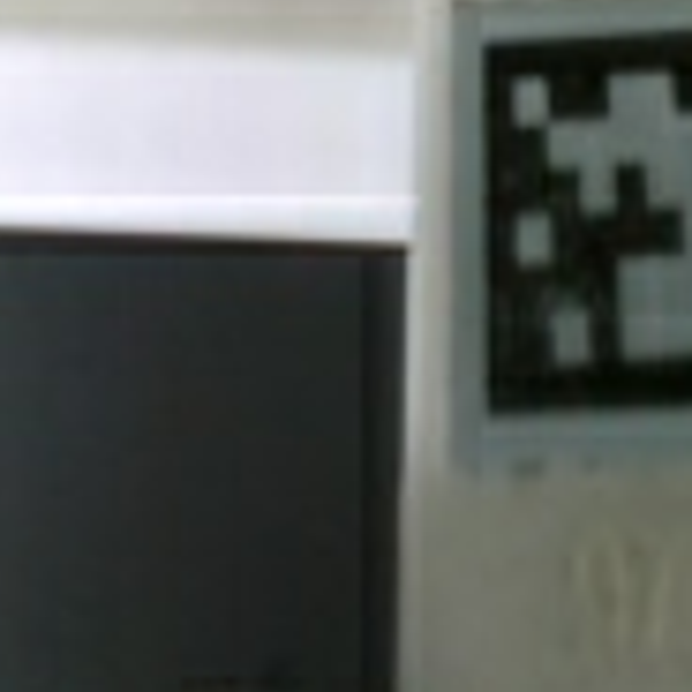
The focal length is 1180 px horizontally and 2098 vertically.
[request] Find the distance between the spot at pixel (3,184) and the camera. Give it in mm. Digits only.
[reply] 190
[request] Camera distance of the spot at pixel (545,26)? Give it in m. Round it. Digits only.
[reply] 0.09
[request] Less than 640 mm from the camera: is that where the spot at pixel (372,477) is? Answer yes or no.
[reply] Yes.
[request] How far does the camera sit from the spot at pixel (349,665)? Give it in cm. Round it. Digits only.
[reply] 29
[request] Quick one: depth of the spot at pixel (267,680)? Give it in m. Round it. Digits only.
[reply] 0.30
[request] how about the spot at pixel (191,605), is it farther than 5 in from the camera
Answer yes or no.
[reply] Yes.
